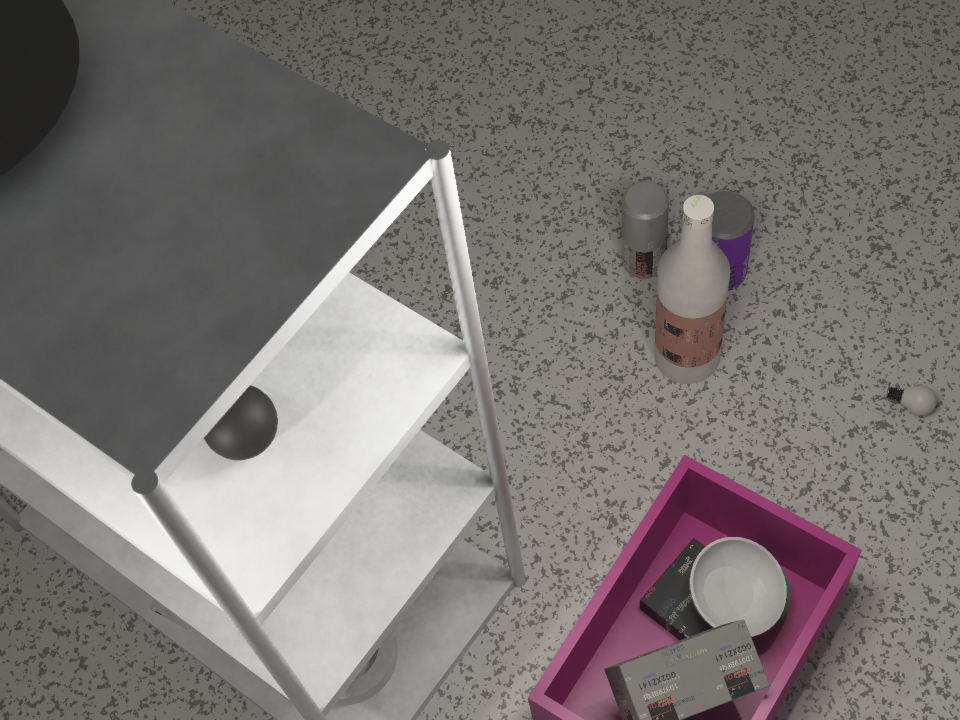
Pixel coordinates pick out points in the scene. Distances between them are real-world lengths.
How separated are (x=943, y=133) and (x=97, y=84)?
1195mm

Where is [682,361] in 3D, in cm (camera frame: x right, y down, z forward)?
(22.7, 0.2, 160.9)

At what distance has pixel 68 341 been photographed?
33.17 inches

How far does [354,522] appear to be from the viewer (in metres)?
1.32

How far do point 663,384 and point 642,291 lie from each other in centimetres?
12.8

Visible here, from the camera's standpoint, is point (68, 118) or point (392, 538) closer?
point (68, 118)

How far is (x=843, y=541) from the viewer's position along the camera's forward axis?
1.42 meters

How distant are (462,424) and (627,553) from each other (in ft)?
0.99

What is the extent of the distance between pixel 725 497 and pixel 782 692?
0.681 ft

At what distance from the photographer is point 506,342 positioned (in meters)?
1.70

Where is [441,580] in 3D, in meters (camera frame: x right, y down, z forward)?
(-0.042, 0.238, 1.547)

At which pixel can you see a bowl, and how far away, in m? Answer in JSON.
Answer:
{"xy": [738, 584], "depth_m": 1.478}

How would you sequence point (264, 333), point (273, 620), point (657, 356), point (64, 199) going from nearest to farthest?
point (264, 333), point (64, 199), point (273, 620), point (657, 356)

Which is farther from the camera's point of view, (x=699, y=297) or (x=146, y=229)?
(x=699, y=297)

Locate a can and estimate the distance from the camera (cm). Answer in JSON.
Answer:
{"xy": [644, 228], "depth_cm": 162.8}

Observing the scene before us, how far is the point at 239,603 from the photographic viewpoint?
961mm

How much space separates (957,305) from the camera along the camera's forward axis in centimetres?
167.2

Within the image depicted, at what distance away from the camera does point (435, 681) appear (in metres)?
1.49

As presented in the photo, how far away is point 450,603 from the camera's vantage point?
1534 millimetres
